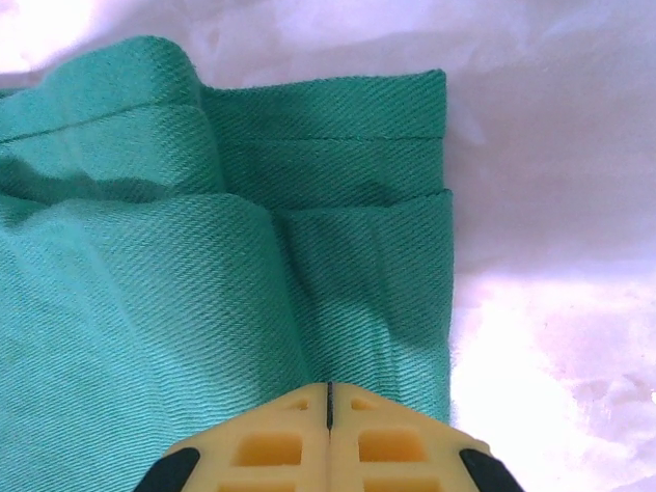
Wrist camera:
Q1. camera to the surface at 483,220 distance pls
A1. Looks like 114 millimetres.

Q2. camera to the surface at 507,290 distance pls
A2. Looks like 117 millimetres.

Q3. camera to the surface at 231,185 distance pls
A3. Looks like 119 millimetres.

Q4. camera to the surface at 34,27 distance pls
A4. Looks like 141 millimetres.

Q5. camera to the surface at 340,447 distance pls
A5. Looks like 64 millimetres.

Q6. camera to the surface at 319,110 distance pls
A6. Looks like 108 millimetres.

